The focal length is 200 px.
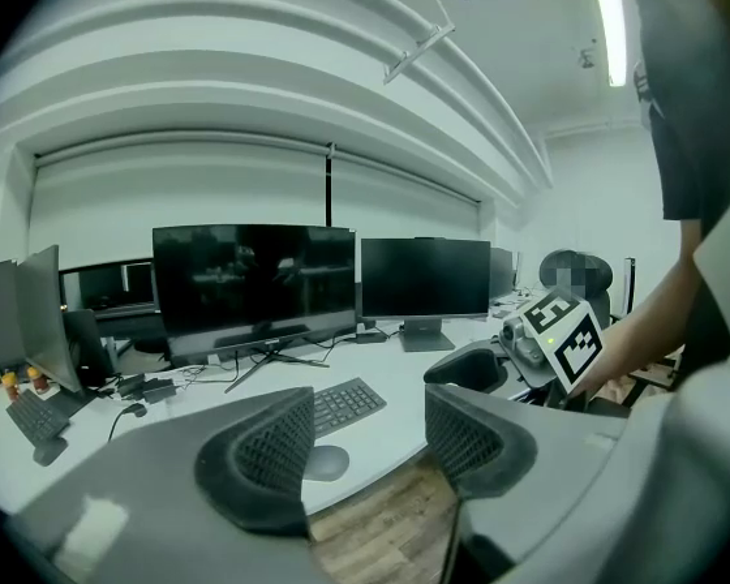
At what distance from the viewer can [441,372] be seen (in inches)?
9.29

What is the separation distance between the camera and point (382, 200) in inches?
49.14

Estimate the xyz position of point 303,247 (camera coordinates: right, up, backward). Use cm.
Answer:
(-19.4, 14.1, -59.6)

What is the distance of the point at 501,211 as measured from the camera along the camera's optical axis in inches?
73.27

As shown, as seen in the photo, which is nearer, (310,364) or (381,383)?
(381,383)

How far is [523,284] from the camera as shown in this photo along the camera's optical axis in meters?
2.224

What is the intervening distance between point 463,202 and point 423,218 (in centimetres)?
68.2

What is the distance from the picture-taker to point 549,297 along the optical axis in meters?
0.167

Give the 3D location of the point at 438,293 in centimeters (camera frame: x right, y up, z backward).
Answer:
(29.5, -0.8, -75.7)

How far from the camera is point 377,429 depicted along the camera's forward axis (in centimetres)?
37.0

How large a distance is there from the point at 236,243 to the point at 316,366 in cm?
45.9

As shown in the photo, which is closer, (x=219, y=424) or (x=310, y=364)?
(x=219, y=424)

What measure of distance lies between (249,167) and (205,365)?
2.985 feet

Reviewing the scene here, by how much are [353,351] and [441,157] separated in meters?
1.451

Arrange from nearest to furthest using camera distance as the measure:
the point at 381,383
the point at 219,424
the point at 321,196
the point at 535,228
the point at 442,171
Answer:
the point at 219,424, the point at 381,383, the point at 321,196, the point at 442,171, the point at 535,228

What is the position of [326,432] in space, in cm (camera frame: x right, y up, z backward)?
(-8.1, -28.9, -35.3)

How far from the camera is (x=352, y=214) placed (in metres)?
1.145

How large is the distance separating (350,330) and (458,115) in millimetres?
1751

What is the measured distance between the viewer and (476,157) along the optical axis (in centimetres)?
130.4

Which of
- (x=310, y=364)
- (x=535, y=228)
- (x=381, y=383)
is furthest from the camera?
(x=535, y=228)

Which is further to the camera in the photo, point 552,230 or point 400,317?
point 552,230

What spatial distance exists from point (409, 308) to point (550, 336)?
0.633 metres

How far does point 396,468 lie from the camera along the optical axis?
29.1 cm
